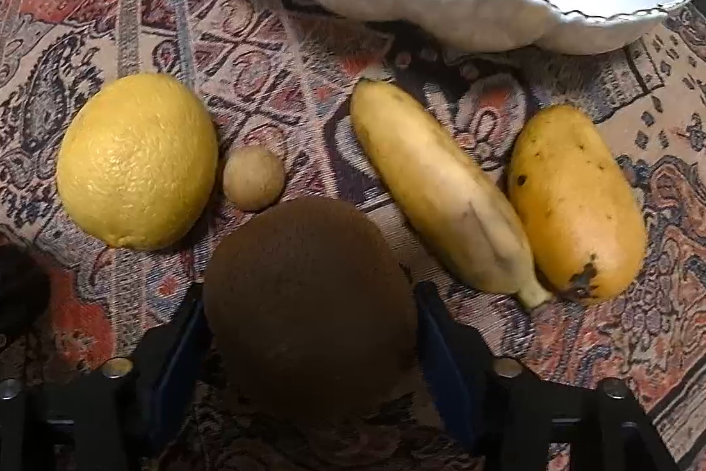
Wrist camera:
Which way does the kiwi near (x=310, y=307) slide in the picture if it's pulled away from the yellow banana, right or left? left
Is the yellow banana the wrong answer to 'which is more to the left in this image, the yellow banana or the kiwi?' yes
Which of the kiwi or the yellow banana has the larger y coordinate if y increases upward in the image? the yellow banana
